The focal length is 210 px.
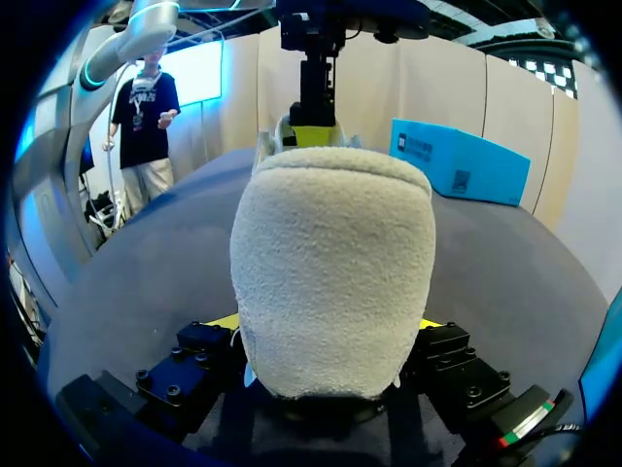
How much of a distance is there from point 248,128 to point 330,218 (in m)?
2.079

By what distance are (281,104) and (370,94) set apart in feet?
2.524

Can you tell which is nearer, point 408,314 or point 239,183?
point 408,314

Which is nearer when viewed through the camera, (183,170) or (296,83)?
(296,83)

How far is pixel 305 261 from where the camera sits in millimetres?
52

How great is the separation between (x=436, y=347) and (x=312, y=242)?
0.065 meters

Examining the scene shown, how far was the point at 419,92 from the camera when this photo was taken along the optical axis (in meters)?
1.303

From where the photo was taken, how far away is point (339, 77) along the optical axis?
1222mm

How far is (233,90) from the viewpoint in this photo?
55.96 inches

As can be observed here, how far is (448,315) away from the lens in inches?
5.43

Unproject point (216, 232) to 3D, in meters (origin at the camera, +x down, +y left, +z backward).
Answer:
(-0.009, 0.140, -0.237)

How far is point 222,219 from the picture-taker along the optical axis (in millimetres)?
265

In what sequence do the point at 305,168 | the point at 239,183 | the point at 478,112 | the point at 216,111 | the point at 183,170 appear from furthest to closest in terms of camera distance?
1. the point at 183,170
2. the point at 216,111
3. the point at 478,112
4. the point at 239,183
5. the point at 305,168

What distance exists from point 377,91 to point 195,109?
1.689 metres

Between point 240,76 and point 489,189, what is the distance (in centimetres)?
209.6

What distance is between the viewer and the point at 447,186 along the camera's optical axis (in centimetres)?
34.8

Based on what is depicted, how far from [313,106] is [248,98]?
190.3 cm

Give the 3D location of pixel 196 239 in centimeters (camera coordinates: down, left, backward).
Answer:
(0.1, 16.1, -22.2)

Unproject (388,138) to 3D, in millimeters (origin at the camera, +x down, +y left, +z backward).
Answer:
(-883, -557, -1582)

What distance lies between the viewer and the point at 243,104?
5.011 feet

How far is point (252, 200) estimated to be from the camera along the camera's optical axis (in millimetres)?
53

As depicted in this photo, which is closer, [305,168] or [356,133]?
[305,168]

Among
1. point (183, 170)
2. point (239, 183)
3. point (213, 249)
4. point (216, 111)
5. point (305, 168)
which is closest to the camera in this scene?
point (305, 168)
